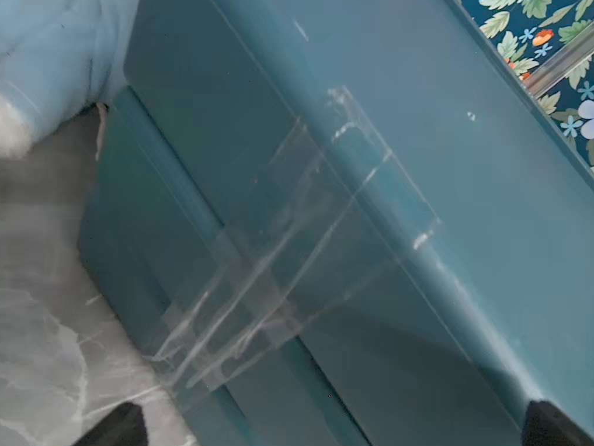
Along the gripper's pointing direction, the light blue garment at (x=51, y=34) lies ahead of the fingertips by 20 centimeters.
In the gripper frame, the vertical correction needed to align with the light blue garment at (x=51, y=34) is 6 centimeters up.
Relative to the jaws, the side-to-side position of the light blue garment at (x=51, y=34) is 19 centimeters left.
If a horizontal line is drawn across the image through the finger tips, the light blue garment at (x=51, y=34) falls above it.
